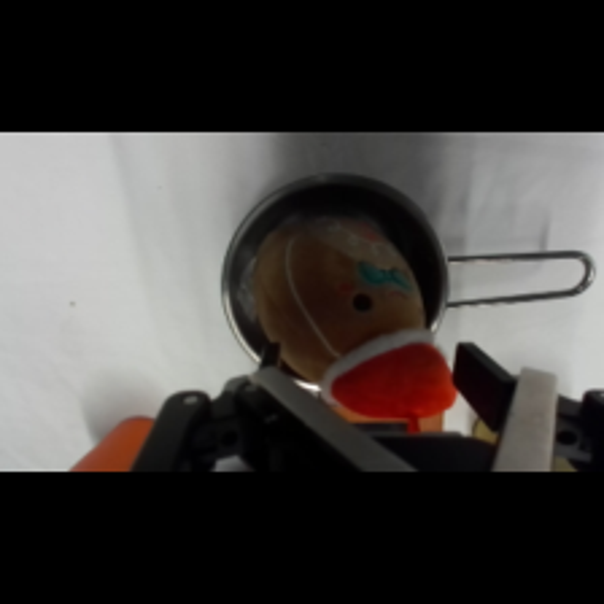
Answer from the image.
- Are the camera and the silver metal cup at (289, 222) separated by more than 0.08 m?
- Yes
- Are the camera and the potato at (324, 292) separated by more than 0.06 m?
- Yes
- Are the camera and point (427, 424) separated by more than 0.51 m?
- No
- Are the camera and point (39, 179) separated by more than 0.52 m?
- No
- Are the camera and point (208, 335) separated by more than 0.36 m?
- No
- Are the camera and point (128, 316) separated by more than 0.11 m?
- Yes
